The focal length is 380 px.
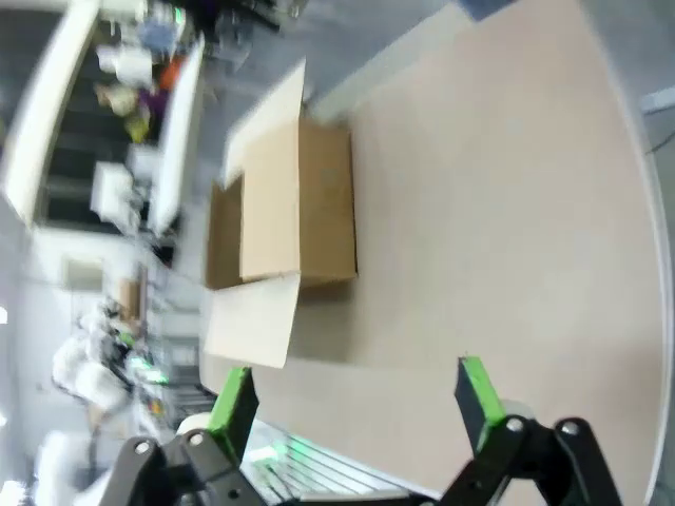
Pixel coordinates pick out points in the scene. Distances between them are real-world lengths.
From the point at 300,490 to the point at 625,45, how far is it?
166.5 centimetres

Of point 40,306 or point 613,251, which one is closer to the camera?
point 613,251

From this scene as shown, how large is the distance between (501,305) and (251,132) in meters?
0.57

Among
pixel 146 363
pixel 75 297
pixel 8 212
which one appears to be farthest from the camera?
pixel 75 297

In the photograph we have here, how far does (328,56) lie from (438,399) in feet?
8.23

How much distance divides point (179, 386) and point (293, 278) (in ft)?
6.99

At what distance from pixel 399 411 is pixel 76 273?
5.32 m

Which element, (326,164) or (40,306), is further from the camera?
(40,306)

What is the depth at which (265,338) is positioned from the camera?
21.35 inches

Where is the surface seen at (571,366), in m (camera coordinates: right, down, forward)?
(0.221, 0.100, 0.309)

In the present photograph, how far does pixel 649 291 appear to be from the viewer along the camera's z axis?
0.834 feet

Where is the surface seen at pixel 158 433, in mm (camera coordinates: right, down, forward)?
(-1124, 1073, 2035)

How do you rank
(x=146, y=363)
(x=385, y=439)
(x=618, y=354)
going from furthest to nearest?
1. (x=146, y=363)
2. (x=385, y=439)
3. (x=618, y=354)

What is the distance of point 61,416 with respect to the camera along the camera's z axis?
4016mm

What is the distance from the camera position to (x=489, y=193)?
1.312ft

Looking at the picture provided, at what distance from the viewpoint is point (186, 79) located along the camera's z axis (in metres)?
2.01

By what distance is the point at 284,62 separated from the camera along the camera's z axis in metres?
2.90

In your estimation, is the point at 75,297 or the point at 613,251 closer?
the point at 613,251

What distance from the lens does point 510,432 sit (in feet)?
0.30

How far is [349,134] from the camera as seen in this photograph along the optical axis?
61.5 centimetres

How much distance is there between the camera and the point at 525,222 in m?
0.36

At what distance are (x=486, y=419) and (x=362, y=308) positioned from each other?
1.501ft

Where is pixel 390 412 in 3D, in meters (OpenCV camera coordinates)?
(0.071, 0.206, 0.492)
